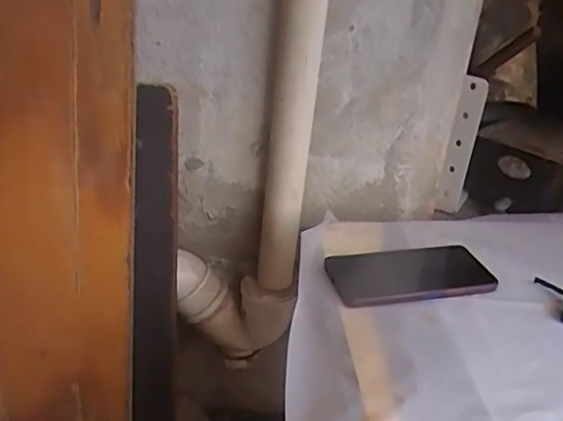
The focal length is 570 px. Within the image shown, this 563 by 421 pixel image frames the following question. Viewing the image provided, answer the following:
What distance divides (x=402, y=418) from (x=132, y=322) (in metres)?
0.435

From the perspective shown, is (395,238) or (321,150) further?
(321,150)

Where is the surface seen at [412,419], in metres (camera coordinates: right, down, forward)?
(0.094, 0.149, 0.404)

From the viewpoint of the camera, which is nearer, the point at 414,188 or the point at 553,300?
the point at 553,300

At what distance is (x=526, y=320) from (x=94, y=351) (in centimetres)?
51.7

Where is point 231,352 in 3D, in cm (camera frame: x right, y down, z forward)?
(-7.1, 20.3, 80.9)

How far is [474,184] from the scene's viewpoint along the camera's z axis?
2.639ft

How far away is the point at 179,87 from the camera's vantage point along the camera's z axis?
676mm

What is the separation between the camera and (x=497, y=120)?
2.667ft

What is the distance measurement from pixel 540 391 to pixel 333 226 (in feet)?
0.932

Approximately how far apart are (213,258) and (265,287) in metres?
0.094

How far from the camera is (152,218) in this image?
0.683 metres

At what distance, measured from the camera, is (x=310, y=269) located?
0.580 metres

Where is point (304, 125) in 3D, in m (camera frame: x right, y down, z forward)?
(0.028, -0.103, 0.690)

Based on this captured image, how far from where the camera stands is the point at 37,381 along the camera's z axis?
2.384 ft

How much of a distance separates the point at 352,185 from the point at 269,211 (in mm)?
118

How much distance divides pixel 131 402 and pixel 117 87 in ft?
1.355

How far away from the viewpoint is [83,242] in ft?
2.269

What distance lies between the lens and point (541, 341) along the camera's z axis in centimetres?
50.5

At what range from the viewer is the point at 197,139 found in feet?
2.379

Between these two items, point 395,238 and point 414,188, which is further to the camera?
point 414,188

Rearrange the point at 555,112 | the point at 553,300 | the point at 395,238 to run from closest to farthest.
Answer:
the point at 553,300 < the point at 395,238 < the point at 555,112

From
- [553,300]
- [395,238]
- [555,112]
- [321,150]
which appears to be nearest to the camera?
[553,300]
